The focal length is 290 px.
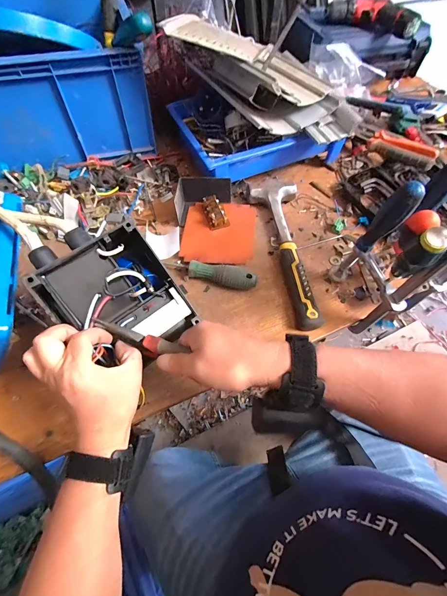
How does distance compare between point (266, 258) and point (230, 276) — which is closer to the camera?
point (230, 276)

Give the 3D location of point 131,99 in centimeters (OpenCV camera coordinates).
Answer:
(-16.4, -35.5, 52.1)

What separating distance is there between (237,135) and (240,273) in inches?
11.20

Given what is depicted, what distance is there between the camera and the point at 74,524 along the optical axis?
23.4cm

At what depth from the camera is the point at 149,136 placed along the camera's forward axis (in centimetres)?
58.3

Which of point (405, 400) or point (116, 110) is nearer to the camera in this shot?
point (405, 400)

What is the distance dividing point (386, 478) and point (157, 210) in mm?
528

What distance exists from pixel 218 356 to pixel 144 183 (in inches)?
17.49

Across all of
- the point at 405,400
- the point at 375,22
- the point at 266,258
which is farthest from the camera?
the point at 375,22

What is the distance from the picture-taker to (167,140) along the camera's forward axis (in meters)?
0.652

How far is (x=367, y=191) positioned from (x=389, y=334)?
820mm

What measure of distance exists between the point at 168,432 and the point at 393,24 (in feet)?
4.310

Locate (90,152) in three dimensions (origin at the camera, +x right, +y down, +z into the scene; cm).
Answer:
(-26.1, -28.5, 56.9)

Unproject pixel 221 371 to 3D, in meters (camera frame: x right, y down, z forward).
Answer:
(-0.002, 0.064, 0.248)

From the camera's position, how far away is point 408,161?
0.569 meters

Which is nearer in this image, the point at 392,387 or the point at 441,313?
the point at 392,387

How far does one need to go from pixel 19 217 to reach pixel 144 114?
335 millimetres

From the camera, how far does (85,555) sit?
22.6 centimetres

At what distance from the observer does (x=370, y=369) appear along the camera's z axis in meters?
0.234

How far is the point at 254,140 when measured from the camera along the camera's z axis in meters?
0.546

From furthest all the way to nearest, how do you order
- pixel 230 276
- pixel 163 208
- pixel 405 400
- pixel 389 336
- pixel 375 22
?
pixel 389 336
pixel 375 22
pixel 163 208
pixel 230 276
pixel 405 400

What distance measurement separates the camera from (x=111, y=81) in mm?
489

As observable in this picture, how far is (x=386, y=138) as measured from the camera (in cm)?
59.2
